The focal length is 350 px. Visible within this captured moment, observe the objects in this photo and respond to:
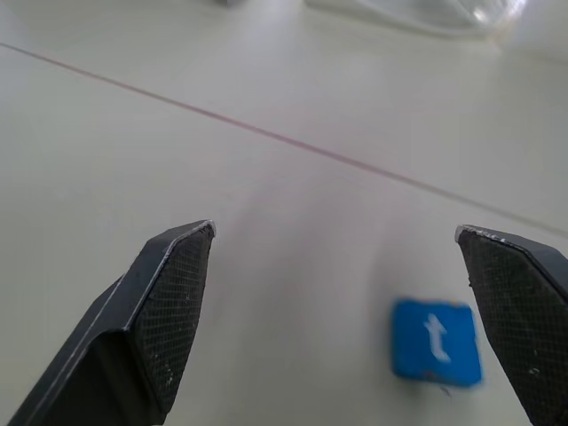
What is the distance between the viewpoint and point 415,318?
0.411ft

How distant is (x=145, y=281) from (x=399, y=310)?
0.318ft

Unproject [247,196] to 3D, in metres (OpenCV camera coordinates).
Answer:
(-0.016, -0.008, 0.174)

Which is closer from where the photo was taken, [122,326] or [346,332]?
[122,326]

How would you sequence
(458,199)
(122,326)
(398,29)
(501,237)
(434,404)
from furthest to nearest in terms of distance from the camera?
(398,29), (458,199), (434,404), (501,237), (122,326)

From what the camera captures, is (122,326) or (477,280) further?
(477,280)

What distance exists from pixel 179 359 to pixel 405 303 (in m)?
0.088

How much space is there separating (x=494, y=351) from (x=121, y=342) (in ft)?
0.271

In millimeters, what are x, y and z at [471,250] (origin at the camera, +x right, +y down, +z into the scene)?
(51, 10, 92)

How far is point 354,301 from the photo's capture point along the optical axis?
0.454 feet

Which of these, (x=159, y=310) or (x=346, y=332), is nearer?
(x=159, y=310)

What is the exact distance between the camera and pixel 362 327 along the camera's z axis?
132 mm

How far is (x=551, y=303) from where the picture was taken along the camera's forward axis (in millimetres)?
63

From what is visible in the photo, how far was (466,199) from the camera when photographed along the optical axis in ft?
0.584

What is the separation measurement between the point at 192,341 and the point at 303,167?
127 millimetres

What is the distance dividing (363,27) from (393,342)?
278mm

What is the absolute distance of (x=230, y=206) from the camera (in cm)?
16.8

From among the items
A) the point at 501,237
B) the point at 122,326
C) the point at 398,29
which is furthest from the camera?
the point at 398,29

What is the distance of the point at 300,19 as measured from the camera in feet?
1.034

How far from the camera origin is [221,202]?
0.170 m

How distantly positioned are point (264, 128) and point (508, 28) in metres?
0.259

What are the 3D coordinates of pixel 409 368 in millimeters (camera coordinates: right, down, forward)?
(44, 53, 118)

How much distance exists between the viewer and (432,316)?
124 millimetres
